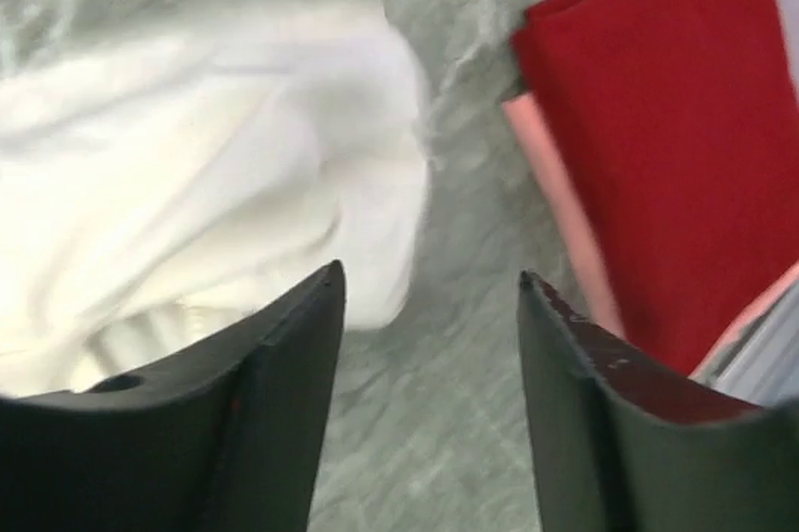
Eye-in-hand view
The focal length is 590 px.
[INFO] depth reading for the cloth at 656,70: 13.3 inches
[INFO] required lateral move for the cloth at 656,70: Right
